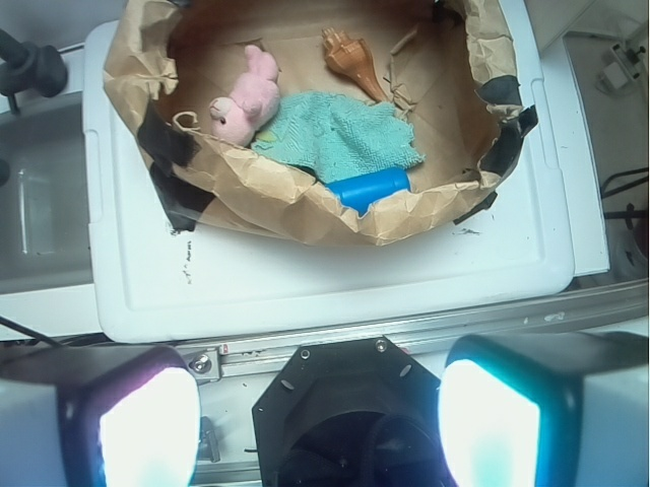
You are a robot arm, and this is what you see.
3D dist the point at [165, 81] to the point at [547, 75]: 33.9 cm.
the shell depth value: 28.2 cm.
